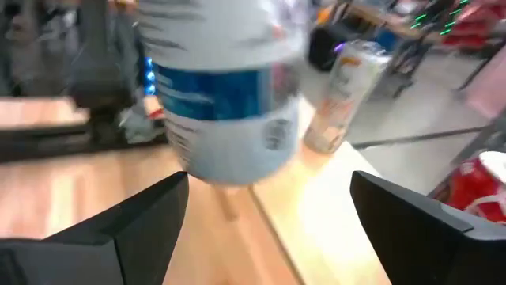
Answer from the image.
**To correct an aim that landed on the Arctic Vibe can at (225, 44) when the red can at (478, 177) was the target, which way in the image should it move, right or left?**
right

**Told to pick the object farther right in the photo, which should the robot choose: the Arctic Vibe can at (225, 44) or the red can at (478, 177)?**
the red can

